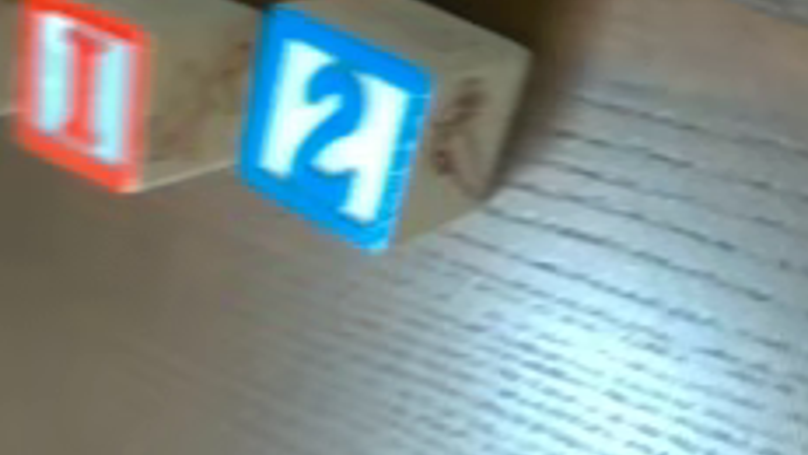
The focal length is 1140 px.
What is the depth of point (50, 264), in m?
0.259
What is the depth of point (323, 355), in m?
0.222
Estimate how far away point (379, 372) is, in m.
0.216
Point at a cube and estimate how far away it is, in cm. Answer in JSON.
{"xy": [386, 92], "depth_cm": 16.1}
